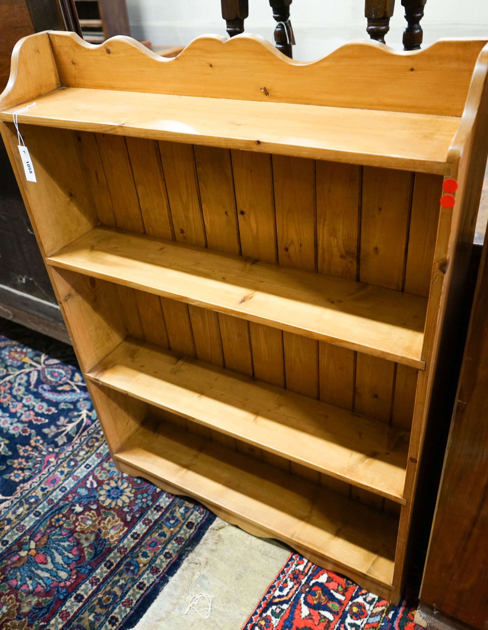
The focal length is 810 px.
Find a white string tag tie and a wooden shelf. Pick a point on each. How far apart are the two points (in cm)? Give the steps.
White string tag tie: pixel (24, 148), depth ≈ 172.0 cm
Wooden shelf: pixel (258, 290), depth ≈ 167.4 cm
Offset across the image ≈ 58.0 cm
Depth offset = 172.0 − 167.4 = 4.6 cm
Straight-line distance = √(offset across the image² + depth offset²) = √(58.0² + 4.6²) = 58.2 cm
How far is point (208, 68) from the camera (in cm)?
156.8
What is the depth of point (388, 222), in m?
1.568
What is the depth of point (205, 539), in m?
2.049
